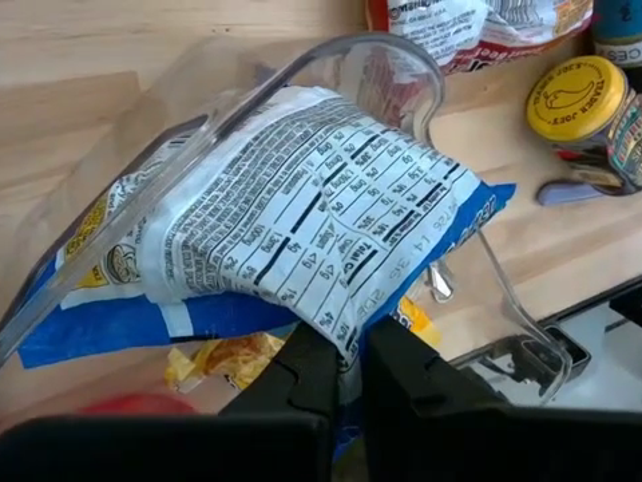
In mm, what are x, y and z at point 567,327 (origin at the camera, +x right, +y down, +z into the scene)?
(267, 94, 483)

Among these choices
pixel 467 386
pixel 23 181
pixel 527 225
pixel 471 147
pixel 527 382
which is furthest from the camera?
pixel 527 382

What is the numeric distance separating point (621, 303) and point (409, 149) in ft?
2.87

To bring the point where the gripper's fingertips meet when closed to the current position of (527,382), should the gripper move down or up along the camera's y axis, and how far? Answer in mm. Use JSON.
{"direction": "down", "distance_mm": 114}

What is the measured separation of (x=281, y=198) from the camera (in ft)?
0.29

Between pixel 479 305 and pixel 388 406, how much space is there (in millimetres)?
332

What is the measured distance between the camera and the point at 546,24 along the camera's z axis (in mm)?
206

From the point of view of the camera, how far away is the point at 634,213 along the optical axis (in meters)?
0.43

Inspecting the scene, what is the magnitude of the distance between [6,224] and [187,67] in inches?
4.01

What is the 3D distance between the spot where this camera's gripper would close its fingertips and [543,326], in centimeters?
41.1

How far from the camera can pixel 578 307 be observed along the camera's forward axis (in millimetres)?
479

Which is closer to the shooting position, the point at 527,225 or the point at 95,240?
the point at 95,240

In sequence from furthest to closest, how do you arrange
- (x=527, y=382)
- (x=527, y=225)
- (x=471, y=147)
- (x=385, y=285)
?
(x=527, y=382), (x=527, y=225), (x=471, y=147), (x=385, y=285)

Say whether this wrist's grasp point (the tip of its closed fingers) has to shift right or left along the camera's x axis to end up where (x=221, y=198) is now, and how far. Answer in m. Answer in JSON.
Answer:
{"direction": "left", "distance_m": 0.025}

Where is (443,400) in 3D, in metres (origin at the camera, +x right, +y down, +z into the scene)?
(0.017, 0.022, 0.061)

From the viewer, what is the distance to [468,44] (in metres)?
0.20

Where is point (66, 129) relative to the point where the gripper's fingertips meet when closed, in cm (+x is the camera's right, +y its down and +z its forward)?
(-10.7, -6.5, 5.8)

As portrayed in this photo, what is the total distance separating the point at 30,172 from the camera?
0.17m

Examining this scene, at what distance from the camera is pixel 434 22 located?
7.18 inches

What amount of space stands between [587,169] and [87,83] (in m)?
0.31

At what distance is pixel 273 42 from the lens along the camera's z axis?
7.44 inches

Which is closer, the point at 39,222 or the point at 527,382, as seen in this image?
the point at 39,222

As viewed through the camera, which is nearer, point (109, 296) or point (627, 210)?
point (109, 296)

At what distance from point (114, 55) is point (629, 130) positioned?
288mm

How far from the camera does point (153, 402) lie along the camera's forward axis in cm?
26.1

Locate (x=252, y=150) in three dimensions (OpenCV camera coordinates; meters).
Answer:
(-0.015, -0.020, 0.096)
